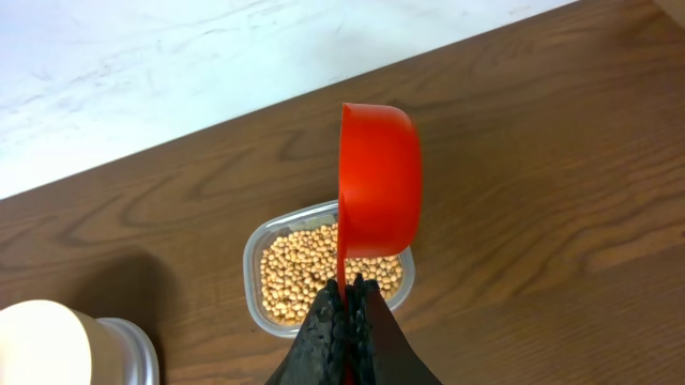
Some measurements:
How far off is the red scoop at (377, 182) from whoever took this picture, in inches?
about 3.6 inches
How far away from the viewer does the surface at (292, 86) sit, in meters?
about 0.500 meters
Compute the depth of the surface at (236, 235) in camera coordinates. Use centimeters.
about 43.9 centimeters
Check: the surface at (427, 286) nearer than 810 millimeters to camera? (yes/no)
yes
